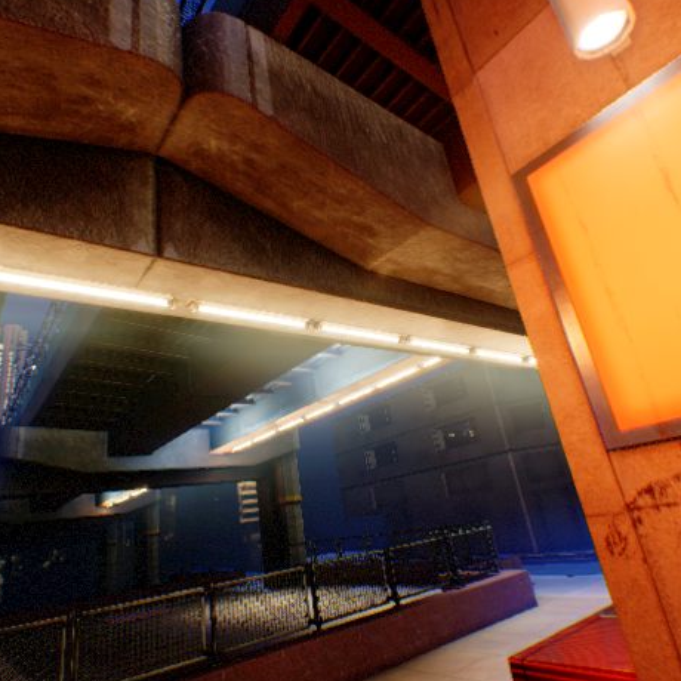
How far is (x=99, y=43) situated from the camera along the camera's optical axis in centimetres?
447

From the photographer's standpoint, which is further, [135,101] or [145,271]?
[145,271]

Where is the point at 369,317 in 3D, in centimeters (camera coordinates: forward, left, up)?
(840, -49, 41)

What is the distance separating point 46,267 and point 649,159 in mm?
5893

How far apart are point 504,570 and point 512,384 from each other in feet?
62.8

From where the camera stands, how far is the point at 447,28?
372cm

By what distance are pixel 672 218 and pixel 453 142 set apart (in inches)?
260

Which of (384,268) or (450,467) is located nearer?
(384,268)

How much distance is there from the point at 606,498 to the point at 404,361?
13784 mm

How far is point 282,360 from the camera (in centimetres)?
1423

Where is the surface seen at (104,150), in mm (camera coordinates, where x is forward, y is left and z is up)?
(5726, 2925, 2351)

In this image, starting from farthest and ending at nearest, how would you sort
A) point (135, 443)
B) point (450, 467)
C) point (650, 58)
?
point (450, 467) → point (135, 443) → point (650, 58)

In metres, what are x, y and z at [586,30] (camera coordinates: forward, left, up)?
(2.46, -1.27, 1.60)

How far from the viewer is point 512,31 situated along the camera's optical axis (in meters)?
3.25

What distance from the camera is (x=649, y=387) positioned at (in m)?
2.23

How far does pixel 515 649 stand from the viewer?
10.0 meters

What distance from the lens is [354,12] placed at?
622 centimetres

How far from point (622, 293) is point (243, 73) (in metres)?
5.17

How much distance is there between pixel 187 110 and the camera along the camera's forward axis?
18.4ft

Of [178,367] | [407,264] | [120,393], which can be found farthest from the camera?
[120,393]

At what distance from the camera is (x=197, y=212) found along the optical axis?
627 centimetres

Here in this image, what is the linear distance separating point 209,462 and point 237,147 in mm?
23228

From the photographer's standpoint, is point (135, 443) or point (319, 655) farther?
point (135, 443)
